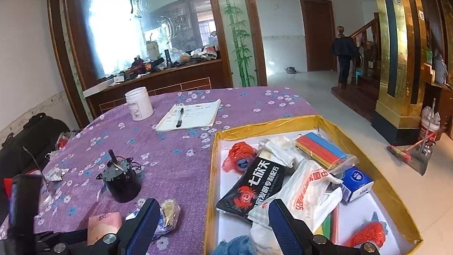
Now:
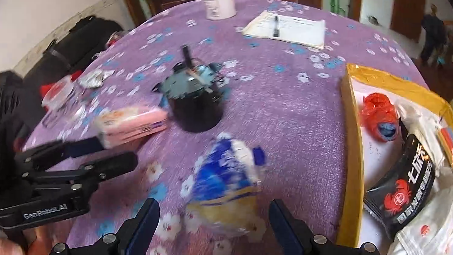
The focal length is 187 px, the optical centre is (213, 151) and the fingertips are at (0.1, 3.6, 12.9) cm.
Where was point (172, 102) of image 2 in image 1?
[108, 185]
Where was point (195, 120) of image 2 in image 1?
[123, 194]
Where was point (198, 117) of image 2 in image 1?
[124, 192]
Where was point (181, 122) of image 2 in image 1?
[116, 197]
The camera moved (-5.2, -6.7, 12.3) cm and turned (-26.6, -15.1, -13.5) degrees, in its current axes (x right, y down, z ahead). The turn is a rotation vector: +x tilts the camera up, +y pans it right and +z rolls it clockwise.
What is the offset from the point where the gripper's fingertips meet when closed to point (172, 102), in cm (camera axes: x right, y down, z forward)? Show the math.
In image 1: (108, 185)
Lens distortion: too large to triangulate
Depth ~ 18.0 cm
Right of the camera ~ -4.1 cm
Down from the camera ~ -4.9 cm
Offset = (right, down, depth) - fingertips = (-4.1, -4.9, 18.0) - (0.1, 3.6, 12.9) = (-4.2, -8.5, 5.1) cm
Between the fingers? no
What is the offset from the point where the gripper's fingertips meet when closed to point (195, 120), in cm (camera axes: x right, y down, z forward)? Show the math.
In image 1: (123, 194)
Lens distortion: too large to triangulate
Depth ~ 19.5 cm
Right of the camera = (x - centre x) * depth / focal length = (195 - 213) * 19.5 / 187 = -1.9 cm
Down from the camera = (y - centre y) * depth / focal length = (120 - 151) * 19.5 / 187 = -3.2 cm
Offset = (right, down, depth) - fingertips = (-1.9, -3.2, 19.5) - (0.1, 3.6, 12.9) = (-2.0, -6.8, 6.6) cm
Between the fingers? no
